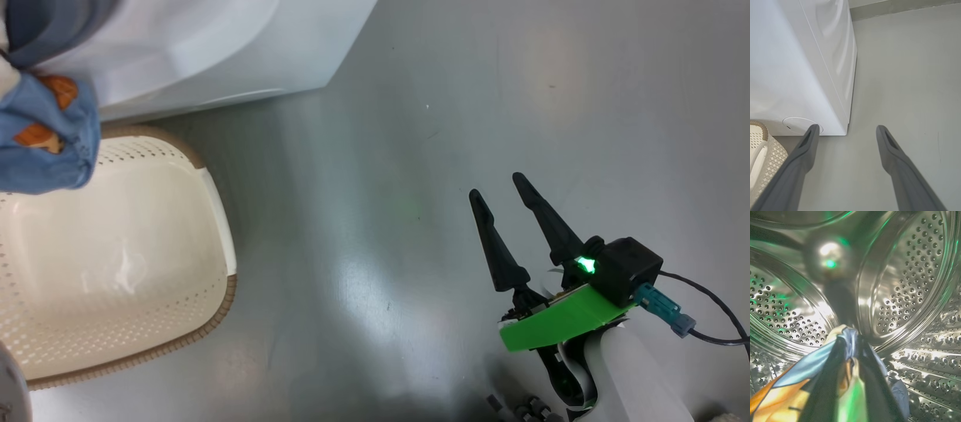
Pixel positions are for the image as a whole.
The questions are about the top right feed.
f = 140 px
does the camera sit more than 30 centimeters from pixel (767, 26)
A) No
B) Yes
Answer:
A)
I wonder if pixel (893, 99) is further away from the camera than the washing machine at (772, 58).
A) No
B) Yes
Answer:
B)
